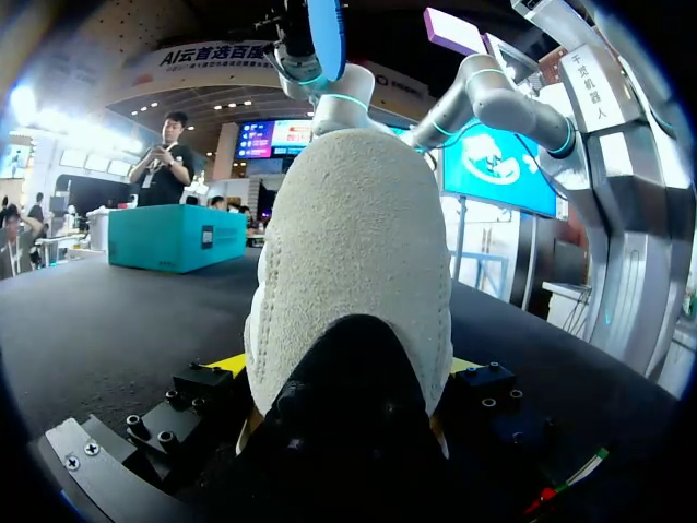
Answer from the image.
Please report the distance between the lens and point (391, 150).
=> 8.1 cm.
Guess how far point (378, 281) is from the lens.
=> 7.0 cm, roughly.
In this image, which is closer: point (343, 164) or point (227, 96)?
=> Point (343, 164), I think.
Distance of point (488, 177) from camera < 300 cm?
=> yes
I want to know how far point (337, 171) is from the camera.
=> I'd estimate 7.6 cm.
